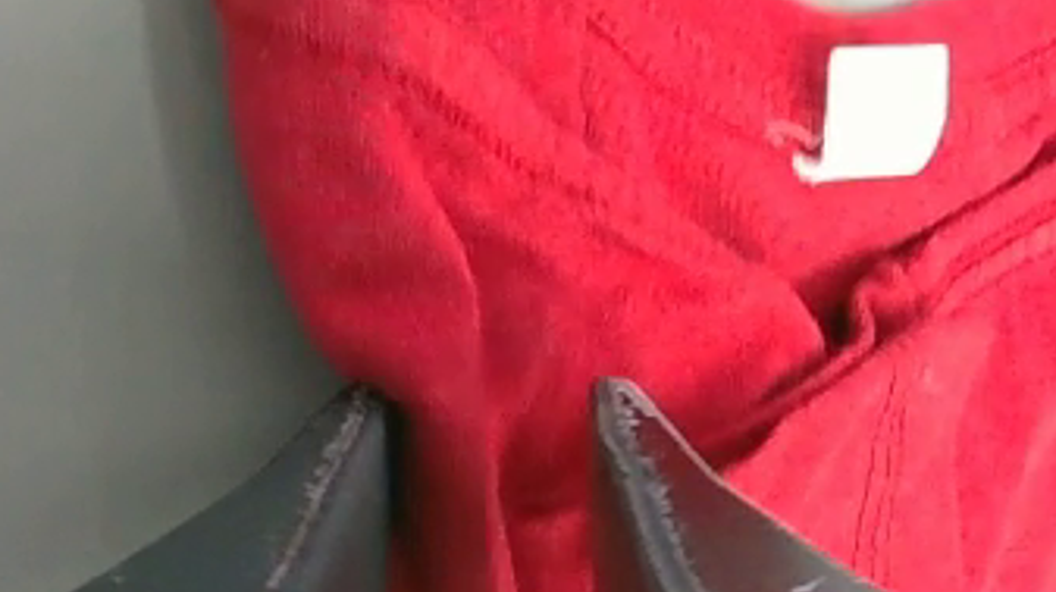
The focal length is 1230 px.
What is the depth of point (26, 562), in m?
0.127
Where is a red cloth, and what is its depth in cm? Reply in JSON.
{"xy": [512, 95], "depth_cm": 14.7}
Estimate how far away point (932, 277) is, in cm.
20.2
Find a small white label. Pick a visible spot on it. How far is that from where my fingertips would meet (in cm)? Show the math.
Where the fingertips would meet: pixel (484, 410), depth ≈ 14.9 cm
Small white label: pixel (888, 92), depth ≈ 19.1 cm
Ahead = object depth - fingertip depth = 19.1 - 14.9 = 4.2 cm
Right of the fingertips ≈ 6.3 cm
Down from the fingertips ≈ -4.4 cm
Straight-line distance = sqrt(ahead^2 + right^2 + down^2) = sqrt(4.2^2 + 6.3^2 + (-4.4)^2) = 8.8 cm
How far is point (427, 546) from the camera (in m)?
0.144
